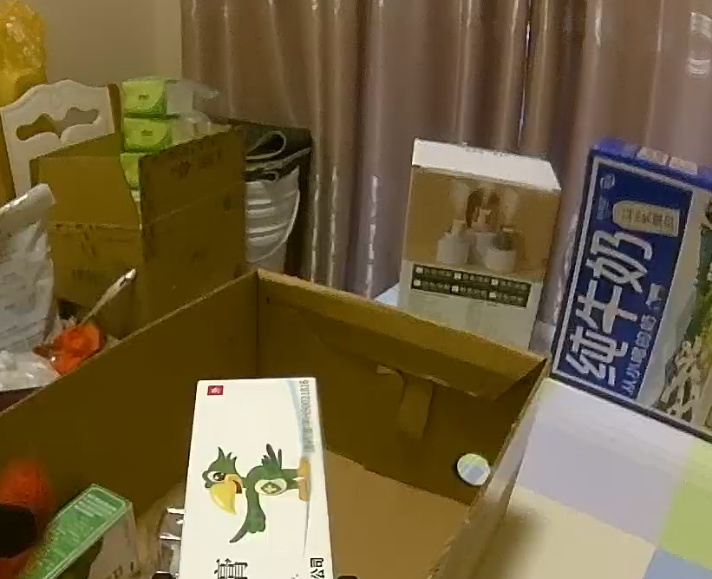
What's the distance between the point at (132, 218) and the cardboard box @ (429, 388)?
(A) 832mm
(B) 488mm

A

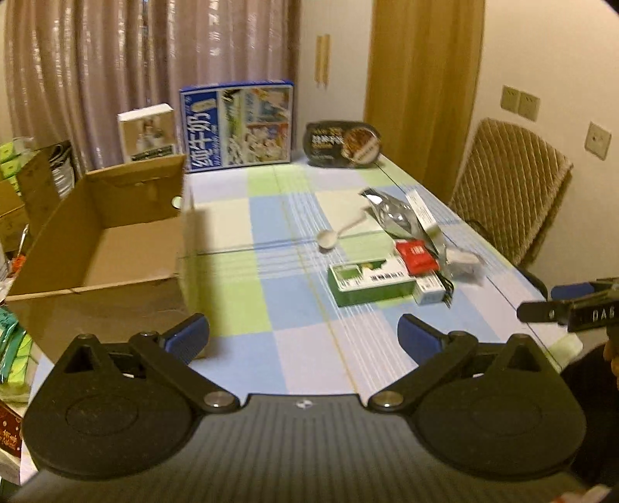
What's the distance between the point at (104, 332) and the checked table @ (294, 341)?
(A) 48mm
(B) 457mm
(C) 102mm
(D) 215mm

D

